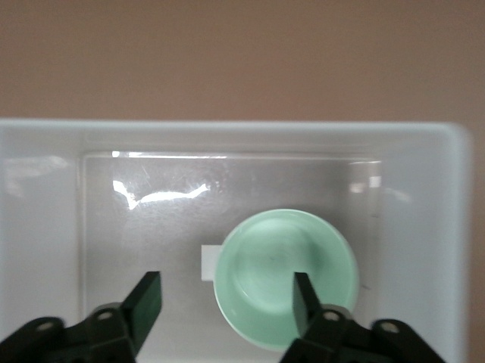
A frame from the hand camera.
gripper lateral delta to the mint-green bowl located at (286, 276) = right 5cm
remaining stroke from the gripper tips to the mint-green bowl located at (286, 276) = 13cm
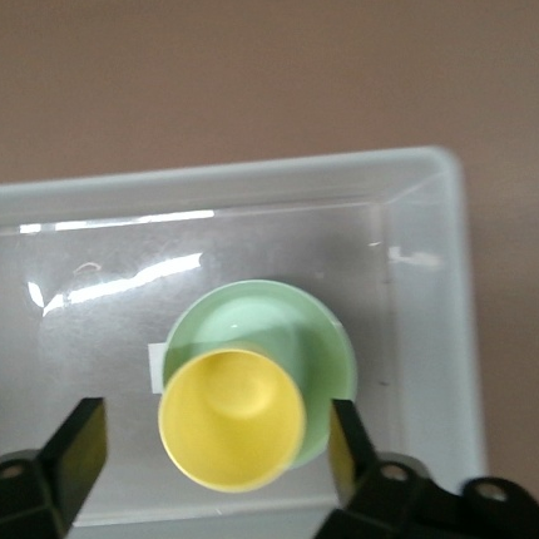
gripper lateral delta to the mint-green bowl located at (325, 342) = right 6cm
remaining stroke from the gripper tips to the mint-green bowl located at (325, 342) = 16cm
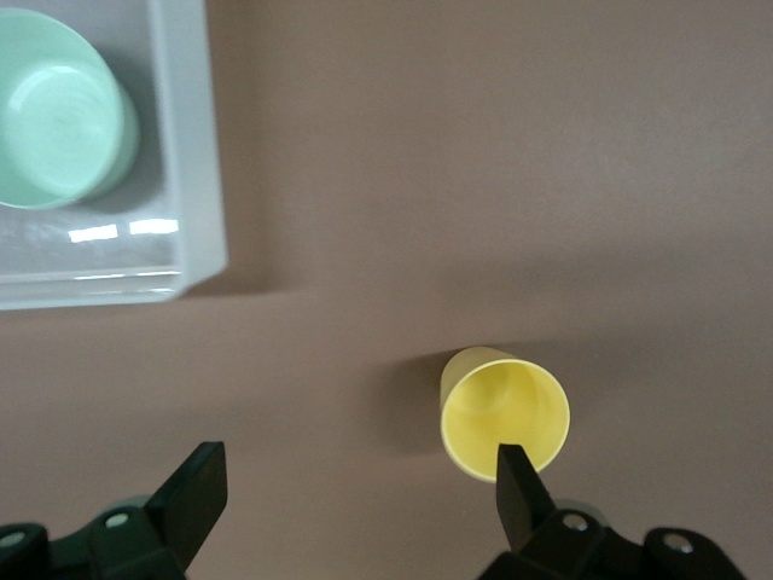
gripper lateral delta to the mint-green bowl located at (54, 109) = left 23cm
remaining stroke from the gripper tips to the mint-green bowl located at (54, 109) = 18cm
